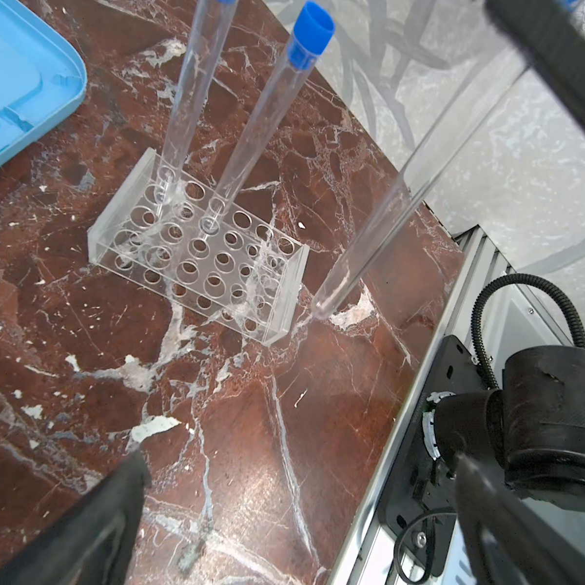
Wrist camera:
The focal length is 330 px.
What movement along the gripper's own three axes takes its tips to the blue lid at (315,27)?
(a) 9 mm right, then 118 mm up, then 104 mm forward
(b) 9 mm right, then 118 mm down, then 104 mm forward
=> (a)
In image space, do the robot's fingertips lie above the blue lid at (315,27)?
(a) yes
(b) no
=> (b)
